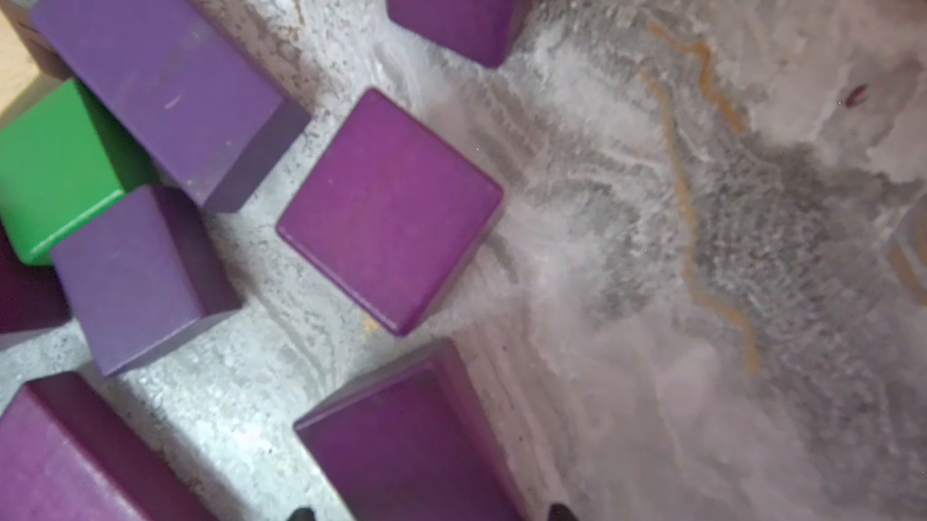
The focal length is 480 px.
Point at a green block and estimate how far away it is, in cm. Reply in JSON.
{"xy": [61, 162], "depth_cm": 10.8}
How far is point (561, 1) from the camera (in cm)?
10.5
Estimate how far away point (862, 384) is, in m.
0.095
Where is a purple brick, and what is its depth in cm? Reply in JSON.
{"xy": [81, 496], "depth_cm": 10.7}
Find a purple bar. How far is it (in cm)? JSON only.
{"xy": [401, 442], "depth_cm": 8.9}
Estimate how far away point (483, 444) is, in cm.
9.1
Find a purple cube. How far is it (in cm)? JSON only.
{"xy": [195, 99], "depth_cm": 10.3}
